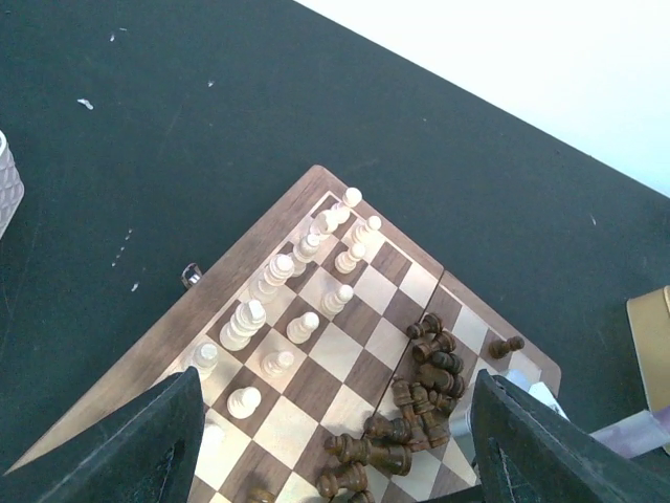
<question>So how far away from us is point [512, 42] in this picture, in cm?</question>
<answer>54.2 centimetres.</answer>
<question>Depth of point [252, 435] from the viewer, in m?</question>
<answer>0.234 metres.</answer>
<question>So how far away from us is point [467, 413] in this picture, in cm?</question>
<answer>16.5 centimetres.</answer>
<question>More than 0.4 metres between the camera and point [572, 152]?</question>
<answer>Yes.</answer>
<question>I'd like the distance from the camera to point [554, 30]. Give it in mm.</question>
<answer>524 millimetres.</answer>
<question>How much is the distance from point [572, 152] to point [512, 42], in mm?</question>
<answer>199 millimetres.</answer>
